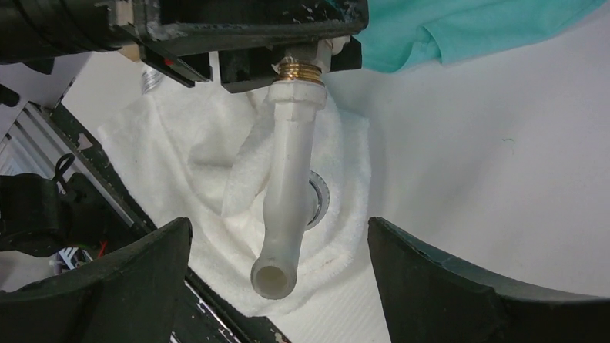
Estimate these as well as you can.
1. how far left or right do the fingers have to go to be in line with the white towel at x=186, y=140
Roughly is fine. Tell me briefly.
Approximately 12 cm to the left.
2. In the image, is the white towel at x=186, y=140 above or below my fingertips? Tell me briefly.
The white towel at x=186, y=140 appears above the fingertips in the image.
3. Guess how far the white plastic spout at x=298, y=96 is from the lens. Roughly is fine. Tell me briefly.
About 14 cm.
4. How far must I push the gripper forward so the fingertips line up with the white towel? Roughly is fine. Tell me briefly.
Something like 24 cm.
